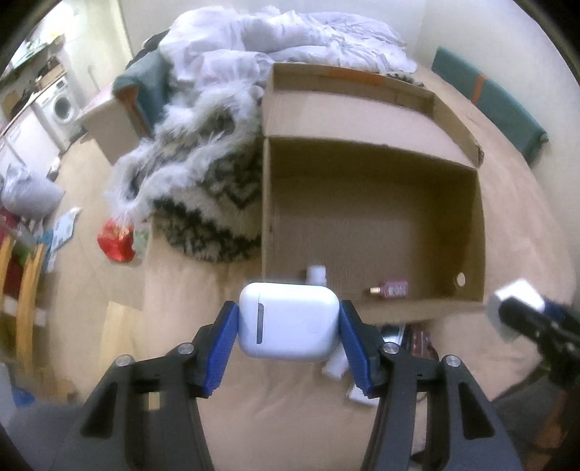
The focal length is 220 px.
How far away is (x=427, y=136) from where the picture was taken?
0.241 meters

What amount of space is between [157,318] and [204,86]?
0.445 meters

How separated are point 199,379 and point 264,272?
5.36 inches

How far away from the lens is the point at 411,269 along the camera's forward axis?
30.3 cm

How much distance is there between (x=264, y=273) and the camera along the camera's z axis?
0.197m

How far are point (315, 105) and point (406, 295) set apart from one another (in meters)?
0.301

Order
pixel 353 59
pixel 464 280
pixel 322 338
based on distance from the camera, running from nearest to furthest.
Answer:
pixel 322 338
pixel 464 280
pixel 353 59

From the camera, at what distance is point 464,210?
248 millimetres

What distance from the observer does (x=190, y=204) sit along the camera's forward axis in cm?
26.4

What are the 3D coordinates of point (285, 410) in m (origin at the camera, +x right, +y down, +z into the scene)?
(-0.003, 0.204, 0.223)

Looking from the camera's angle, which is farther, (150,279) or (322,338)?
(150,279)

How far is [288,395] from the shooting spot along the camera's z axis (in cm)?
23.3

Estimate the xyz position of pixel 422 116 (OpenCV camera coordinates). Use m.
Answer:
(0.232, -0.223, 0.286)

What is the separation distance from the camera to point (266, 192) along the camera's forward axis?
206 millimetres

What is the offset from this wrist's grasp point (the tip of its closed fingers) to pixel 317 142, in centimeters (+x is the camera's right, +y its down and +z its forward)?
(3.0, -14.1, 7.9)

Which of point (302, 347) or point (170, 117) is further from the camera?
point (170, 117)

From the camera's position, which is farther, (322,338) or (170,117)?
(170,117)

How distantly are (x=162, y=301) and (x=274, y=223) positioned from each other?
201 mm

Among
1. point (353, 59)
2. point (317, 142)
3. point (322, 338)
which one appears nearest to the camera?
point (322, 338)

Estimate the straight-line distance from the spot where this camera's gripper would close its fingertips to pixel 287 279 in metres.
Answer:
0.168

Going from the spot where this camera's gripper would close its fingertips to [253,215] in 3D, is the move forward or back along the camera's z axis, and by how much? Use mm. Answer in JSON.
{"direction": "forward", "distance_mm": 147}

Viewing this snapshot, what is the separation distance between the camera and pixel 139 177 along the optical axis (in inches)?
12.05

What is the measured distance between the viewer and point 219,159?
259 millimetres

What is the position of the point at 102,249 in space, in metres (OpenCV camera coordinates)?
(-0.857, 0.015, 0.765)

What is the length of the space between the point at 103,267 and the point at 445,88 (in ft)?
6.458

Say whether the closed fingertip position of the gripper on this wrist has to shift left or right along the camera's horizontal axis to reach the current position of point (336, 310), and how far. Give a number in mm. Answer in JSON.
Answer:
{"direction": "right", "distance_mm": 25}

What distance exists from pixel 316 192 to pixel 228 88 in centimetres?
19.0
